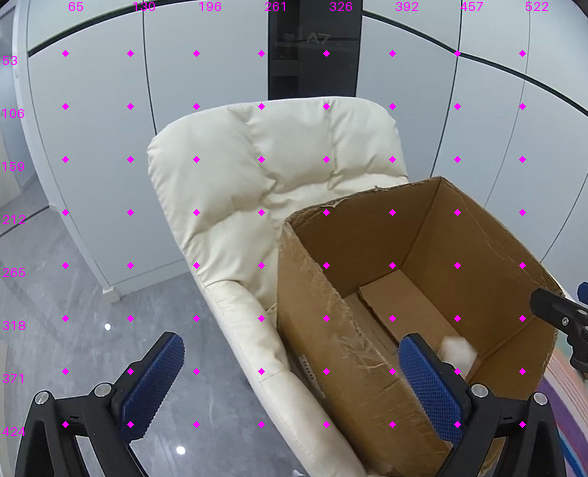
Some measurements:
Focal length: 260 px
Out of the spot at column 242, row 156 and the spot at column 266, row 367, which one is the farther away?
spot at column 242, row 156
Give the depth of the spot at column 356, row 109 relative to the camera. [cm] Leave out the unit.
46.9
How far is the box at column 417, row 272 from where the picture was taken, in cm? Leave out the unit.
45.5
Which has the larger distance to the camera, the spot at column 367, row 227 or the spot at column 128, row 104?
spot at column 128, row 104
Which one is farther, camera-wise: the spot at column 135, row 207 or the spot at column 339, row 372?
spot at column 135, row 207
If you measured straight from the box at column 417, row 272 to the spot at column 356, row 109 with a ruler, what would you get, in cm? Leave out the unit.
34.7
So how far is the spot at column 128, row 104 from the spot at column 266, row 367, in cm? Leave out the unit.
76.1
